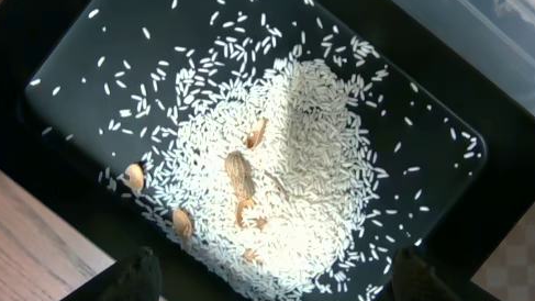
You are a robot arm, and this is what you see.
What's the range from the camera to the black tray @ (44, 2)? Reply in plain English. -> The depth is 19 cm.
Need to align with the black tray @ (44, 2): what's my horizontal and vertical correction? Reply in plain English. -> That's 12 cm left and 5 cm up.
